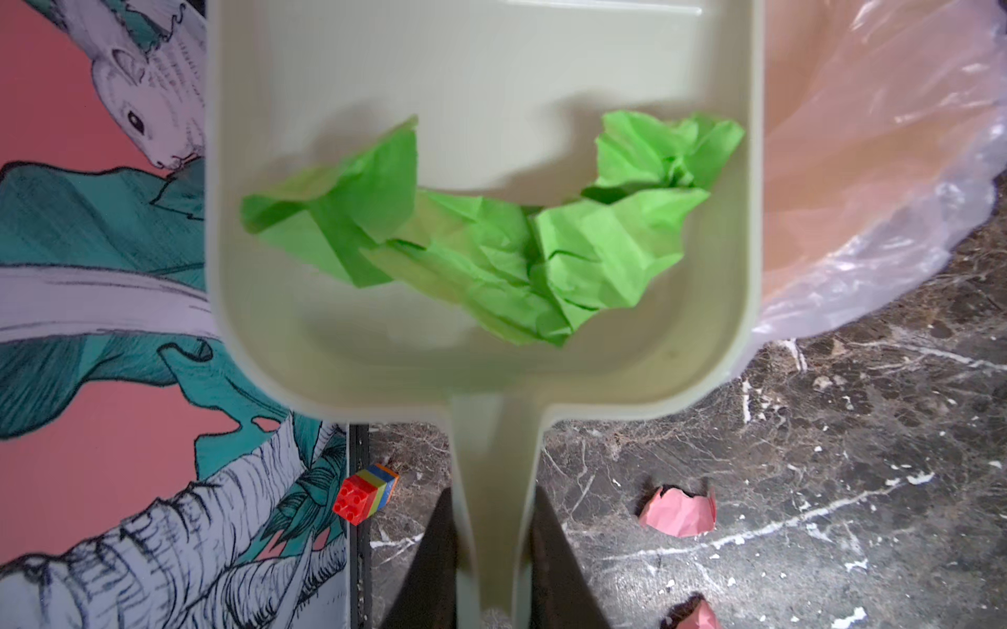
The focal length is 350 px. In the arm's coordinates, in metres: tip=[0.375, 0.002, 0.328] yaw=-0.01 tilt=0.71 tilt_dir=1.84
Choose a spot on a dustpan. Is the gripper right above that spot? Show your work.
Dustpan: at (509, 75)
Where the gripper would land: (490, 508)
Error right in the image ≈ 0.011 m
Error up in the image ≈ 0.102 m
Image right, in the arm's axes = (cos(yaw), sin(yaw)) = (cos(-0.01), sin(-0.01)) = (1.000, -0.010)
Image up, in the arm's axes = (-sin(yaw), cos(yaw)) = (0.010, 1.000)
Move = error right × image right + error up × image up = 0.011 × (1.000, -0.010) + 0.102 × (0.010, 1.000) = (0.012, 0.102) m
New position = tip + move = (0.375, 0.002) + (0.012, 0.102) = (0.387, 0.104) m
Distance to move = √(0.012² + 0.102²) = 0.103 m
Lined up (within 0.02 m)? 0.103 ≥ 0.02, so no
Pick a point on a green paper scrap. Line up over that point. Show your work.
Green paper scrap: at (533, 267)
Where the gripper would land: (490, 508)
Error right in the image ≈ 0.014 m
Error up in the image ≈ 0.057 m
Image right, in the arm's axes = (cos(yaw), sin(yaw)) = (cos(-0.01), sin(-0.01)) = (1.000, -0.010)
Image up, in the arm's axes = (-sin(yaw), cos(yaw)) = (0.010, 1.000)
Move = error right × image right + error up × image up = 0.014 × (1.000, -0.010) + 0.057 × (0.010, 1.000) = (0.015, 0.057) m
New position = tip + move = (0.375, 0.002) + (0.015, 0.057) = (0.390, 0.059) m
Distance to move = √(0.015² + 0.057²) = 0.059 m
Already lined up (within 0.02 m)? 0.059 ≥ 0.02, so no
